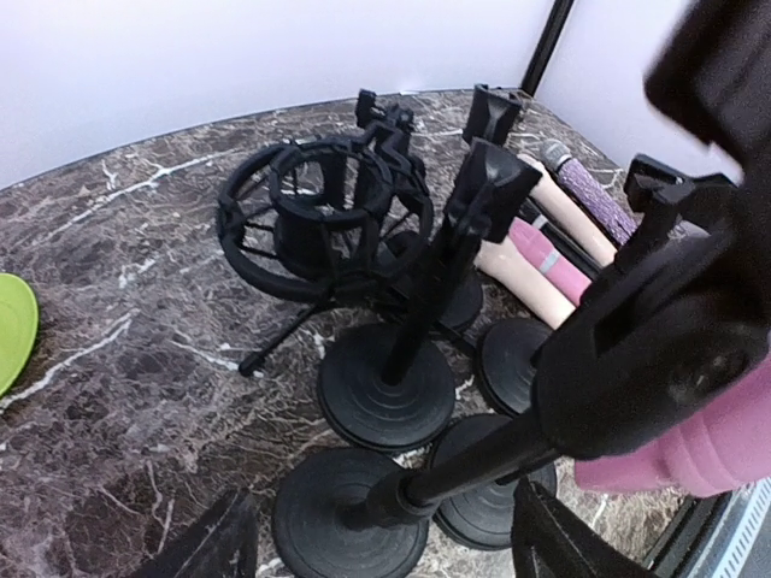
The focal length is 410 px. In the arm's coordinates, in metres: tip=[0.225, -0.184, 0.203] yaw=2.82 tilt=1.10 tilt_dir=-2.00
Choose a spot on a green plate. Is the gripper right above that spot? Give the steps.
Green plate: pixel (17, 298)
Where the gripper would land: (325, 546)
Offset right in the picture ≈ -0.312 m
Offset up in the picture ≈ 0.161 m
Picture right, in the arm's axes = (cos(yaw), sin(yaw)) = (cos(2.82), sin(2.82)) = (-0.949, 0.316)
Picture up, in the arm's axes = (-sin(yaw), cos(yaw)) = (-0.316, -0.949)
Move = offset right × picture right + offset up × picture up = -0.312 × (-0.949, 0.316) + 0.161 × (-0.316, -0.949) = (0.245, -0.251) m
New position = tip + move = (0.225, -0.184) + (0.245, -0.251) = (0.470, -0.435) m
Distance to move = √(0.245² + (-0.251)²) = 0.351 m
Lined up (within 0.02 m)? 0.351 ≥ 0.02, so no
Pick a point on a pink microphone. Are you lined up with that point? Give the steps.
Pink microphone: pixel (531, 241)
Where the gripper would land: (325, 546)
Offset right in the picture ≈ 0.198 m
Offset up in the picture ≈ 0.284 m
Picture right, in the arm's axes = (cos(yaw), sin(yaw)) = (cos(2.82), sin(2.82)) = (-0.949, 0.316)
Picture up, in the arm's axes = (-sin(yaw), cos(yaw)) = (-0.316, -0.949)
Move = offset right × picture right + offset up × picture up = 0.198 × (-0.949, 0.316) + 0.284 × (-0.316, -0.949) = (-0.278, -0.207) m
New position = tip + move = (0.225, -0.184) + (-0.278, -0.207) = (-0.053, -0.391) m
Distance to move = √((-0.278)² + (-0.207)²) = 0.347 m
Lined up (within 0.02 m)? 0.347 ≥ 0.02, so no
